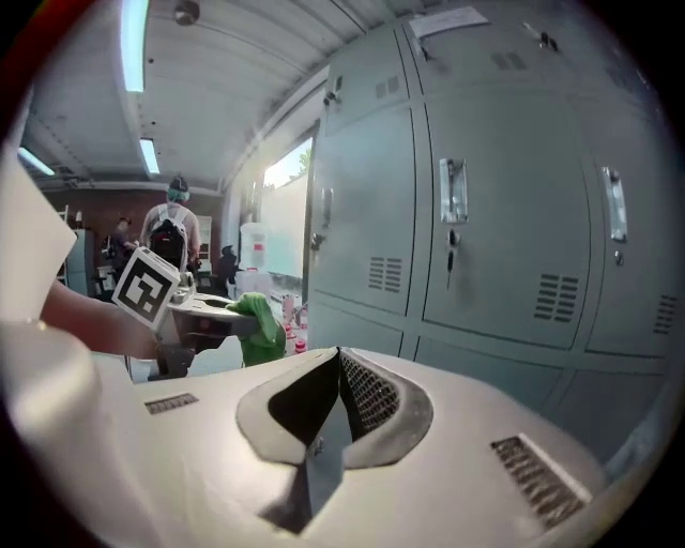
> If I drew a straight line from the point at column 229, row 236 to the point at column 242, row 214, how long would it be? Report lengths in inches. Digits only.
22.1
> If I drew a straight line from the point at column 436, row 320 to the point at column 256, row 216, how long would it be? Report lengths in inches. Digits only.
125.4
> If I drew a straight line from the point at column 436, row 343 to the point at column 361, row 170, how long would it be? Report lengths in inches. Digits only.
15.1
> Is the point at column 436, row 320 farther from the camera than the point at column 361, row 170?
no
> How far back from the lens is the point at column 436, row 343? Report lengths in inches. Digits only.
9.7
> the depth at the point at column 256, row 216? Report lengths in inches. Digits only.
105.5
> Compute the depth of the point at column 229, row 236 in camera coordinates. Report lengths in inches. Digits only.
120.0
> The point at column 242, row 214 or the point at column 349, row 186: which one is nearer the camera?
point at column 349, row 186
